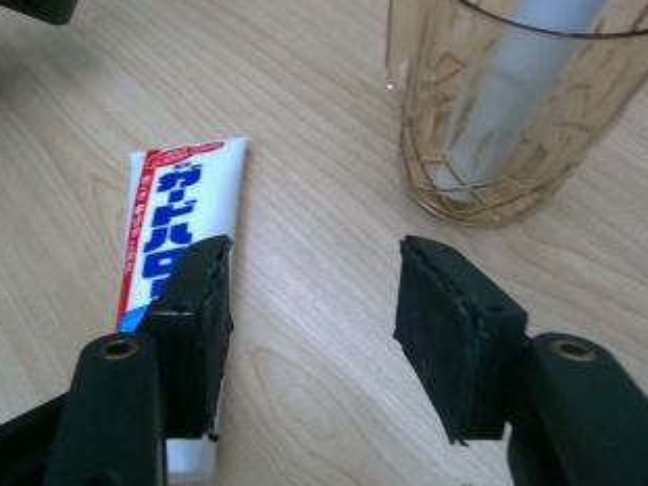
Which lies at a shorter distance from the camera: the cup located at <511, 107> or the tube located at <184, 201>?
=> The cup is closest.
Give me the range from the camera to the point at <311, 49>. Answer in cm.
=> 26.1 cm from the camera.
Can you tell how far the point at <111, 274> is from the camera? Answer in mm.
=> Roughly 201 mm.
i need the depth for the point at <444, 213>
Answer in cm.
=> That's 20.4 cm.
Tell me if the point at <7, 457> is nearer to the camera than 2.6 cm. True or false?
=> false
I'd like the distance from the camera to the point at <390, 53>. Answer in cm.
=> 25.7 cm.
